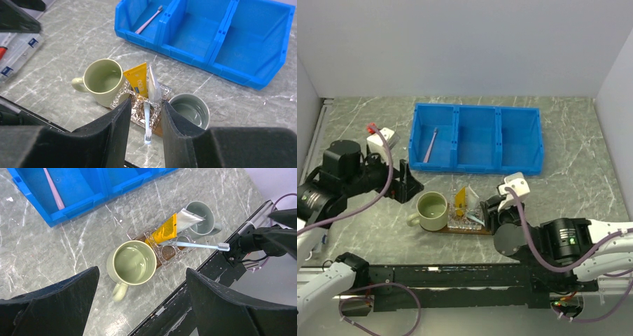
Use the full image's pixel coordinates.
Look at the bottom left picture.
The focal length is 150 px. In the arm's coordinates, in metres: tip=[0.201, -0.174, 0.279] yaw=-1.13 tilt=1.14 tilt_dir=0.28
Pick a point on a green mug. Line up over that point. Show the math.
Green mug: pixel (134, 262)
Spot straight below the gripper: (118, 278)
Offset right in the image ≈ 0.049 m
Offset up in the image ≈ 0.046 m
Image right, in the arm's axes = (cos(yaw), sin(yaw)) = (cos(-1.13), sin(-1.13)) = (0.427, -0.904)
Image up, in the arm's axes = (-sin(yaw), cos(yaw)) = (0.904, 0.427)
Move = offset right × image right + offset up × image up = 0.049 × (0.427, -0.904) + 0.046 × (0.904, 0.427) = (0.063, -0.025) m
Goal = tip + move = (0.201, -0.174) + (0.063, -0.025) = (0.264, -0.199) m
Distance to move = √(0.063² + (-0.025)²) = 0.068 m
Lined up before moving (within 0.02 m)? 0.068 ≥ 0.02, so no
